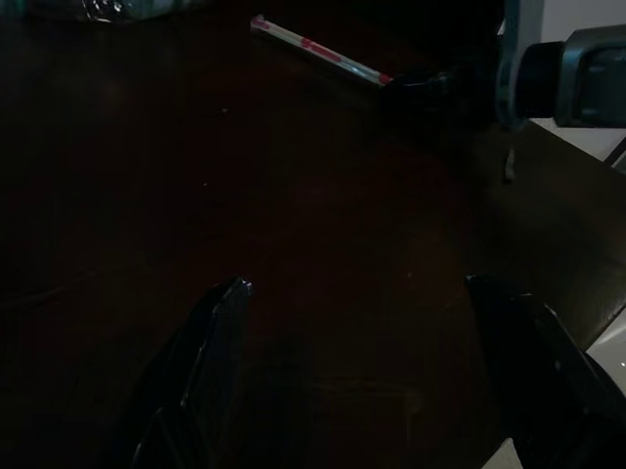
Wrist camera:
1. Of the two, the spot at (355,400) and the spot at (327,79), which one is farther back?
spot at (327,79)
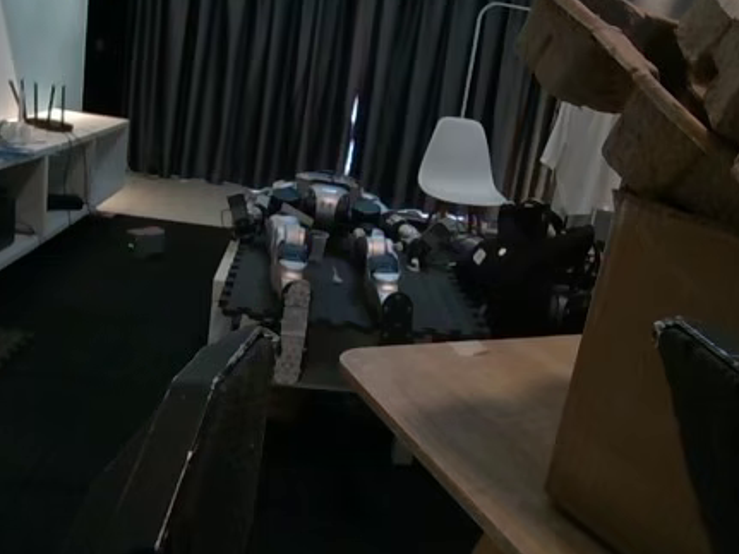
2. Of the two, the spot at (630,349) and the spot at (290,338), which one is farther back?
spot at (290,338)
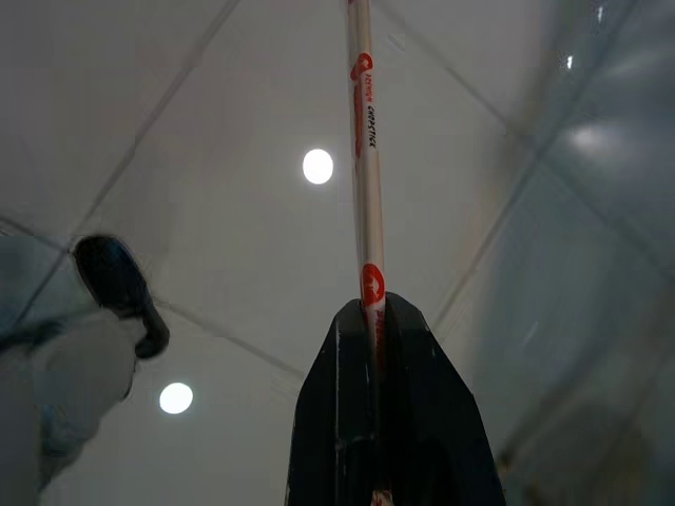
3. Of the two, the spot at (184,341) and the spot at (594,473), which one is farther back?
spot at (594,473)
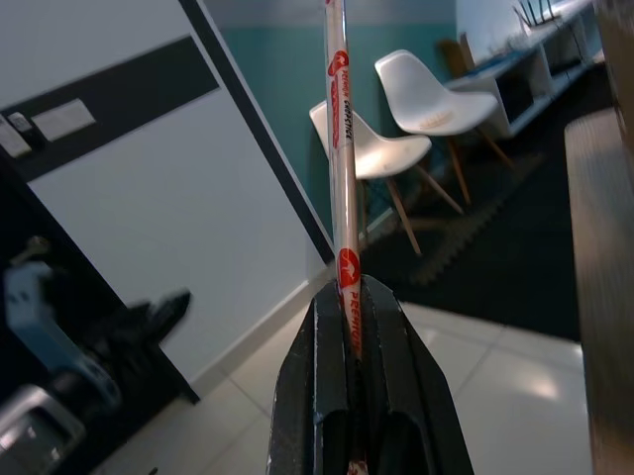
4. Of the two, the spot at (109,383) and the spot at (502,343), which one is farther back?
spot at (502,343)
